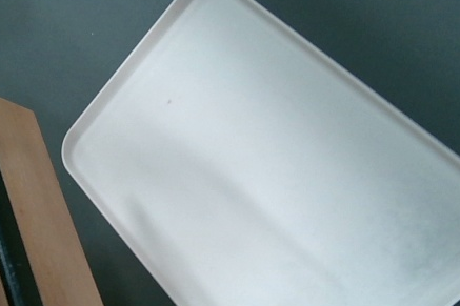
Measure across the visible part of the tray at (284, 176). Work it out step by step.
Real size ≈ 27.3 cm
Opposite edges: (156, 280), (379, 97)
Apparent size = sqrt((379 - 156)^2 + (280 - 97)^2) = 288 px
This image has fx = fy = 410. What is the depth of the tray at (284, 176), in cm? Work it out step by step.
Depth = focal length * real size / apparent size = 410 * 27.3 / 288 = 38.9 cm
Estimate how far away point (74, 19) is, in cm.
49.1
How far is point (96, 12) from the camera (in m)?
0.48
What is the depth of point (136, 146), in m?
0.44
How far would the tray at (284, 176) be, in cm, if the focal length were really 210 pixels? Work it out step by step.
Depth = focal length * real size / apparent size = 210 * 27.3 / 288 = 19.9 cm
